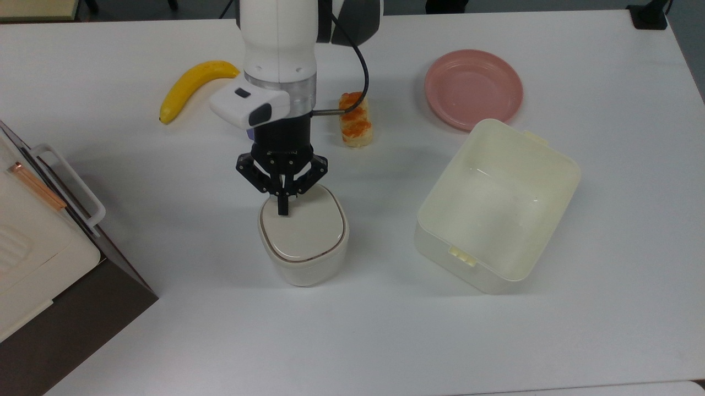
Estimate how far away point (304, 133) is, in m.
0.63
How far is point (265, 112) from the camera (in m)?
0.57
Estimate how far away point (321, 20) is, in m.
0.61
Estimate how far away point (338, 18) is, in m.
0.61
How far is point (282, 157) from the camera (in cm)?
66.8
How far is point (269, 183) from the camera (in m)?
0.70
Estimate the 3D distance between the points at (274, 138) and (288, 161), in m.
0.05
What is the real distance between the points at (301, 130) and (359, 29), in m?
0.15
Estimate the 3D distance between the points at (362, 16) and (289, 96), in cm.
13.9
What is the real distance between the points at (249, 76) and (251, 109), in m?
0.05
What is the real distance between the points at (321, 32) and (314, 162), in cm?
17.3
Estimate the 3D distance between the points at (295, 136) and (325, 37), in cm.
13.5
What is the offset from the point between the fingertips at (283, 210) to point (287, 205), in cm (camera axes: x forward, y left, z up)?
-1.7, -0.9, 0.9
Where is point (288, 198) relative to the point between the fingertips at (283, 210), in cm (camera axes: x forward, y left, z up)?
-2.3, -1.0, 1.8
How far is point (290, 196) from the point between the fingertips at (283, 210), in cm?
4.2
